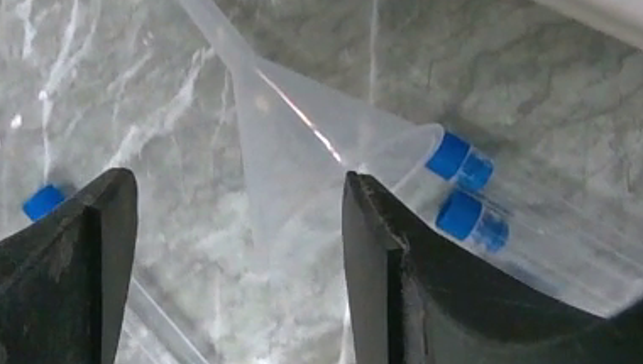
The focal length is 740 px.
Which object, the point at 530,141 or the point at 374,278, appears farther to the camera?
the point at 530,141

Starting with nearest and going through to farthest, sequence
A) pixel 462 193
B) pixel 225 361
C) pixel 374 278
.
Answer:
pixel 374 278 < pixel 462 193 < pixel 225 361

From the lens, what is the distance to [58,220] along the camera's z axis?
0.381 feet

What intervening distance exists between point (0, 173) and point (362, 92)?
0.126 meters

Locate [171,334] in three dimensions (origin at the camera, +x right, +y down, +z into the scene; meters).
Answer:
(-0.050, 0.050, 0.245)

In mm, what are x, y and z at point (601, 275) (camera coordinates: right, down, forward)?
(82, 27, 227)

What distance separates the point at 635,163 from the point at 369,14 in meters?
0.089

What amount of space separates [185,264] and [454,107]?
0.100 metres

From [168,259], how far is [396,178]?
0.079 m

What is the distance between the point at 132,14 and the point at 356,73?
0.246 feet

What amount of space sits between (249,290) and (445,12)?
0.107 m

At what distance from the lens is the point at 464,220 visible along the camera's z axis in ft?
0.723

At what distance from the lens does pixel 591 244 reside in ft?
0.742

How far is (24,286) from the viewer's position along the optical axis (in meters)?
0.090

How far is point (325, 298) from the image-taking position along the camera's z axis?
0.238 m

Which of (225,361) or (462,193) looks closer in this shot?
(462,193)

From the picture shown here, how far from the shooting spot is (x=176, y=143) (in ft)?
0.773

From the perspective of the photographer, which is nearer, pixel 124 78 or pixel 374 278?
pixel 374 278

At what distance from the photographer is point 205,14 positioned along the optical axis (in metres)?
0.228

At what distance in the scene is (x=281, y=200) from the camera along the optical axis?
235mm

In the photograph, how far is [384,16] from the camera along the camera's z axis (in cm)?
22.3

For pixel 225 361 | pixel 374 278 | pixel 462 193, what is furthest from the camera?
pixel 225 361

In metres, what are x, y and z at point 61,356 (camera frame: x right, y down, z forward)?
(-0.035, 0.023, 0.099)
